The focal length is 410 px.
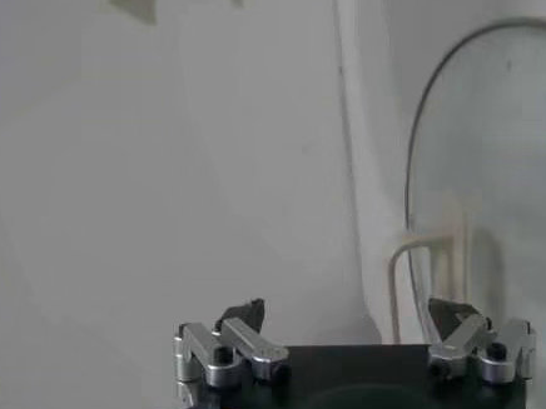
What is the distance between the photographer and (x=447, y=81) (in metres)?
0.262

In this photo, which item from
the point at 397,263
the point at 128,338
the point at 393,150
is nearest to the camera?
the point at 393,150

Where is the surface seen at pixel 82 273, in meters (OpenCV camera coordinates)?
(-0.275, 0.100, 0.635)

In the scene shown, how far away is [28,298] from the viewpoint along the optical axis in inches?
25.17

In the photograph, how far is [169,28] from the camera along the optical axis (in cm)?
56.7

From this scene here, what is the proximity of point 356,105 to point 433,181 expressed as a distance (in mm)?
248

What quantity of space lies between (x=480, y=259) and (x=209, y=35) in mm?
469

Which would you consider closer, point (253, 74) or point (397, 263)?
point (397, 263)

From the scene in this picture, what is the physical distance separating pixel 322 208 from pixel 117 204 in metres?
0.296

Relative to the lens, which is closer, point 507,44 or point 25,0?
point 507,44

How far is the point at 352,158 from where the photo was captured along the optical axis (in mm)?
599

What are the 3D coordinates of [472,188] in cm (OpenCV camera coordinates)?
(12.6, -1.0, 24.6)

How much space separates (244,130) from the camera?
600mm

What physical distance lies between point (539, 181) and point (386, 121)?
0.243 metres

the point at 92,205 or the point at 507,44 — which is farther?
the point at 92,205

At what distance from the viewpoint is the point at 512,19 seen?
18.5 centimetres

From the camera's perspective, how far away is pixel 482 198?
0.772ft

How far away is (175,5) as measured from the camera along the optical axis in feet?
1.841

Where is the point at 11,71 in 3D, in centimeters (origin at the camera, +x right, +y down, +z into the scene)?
(-33.2, -17.0, 57.4)

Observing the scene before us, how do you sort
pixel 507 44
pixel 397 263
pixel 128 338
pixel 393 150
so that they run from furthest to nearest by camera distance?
pixel 128 338, pixel 397 263, pixel 393 150, pixel 507 44

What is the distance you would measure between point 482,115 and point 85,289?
599mm

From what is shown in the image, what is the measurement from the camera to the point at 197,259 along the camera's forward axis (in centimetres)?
63.7

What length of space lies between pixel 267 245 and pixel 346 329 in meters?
0.197
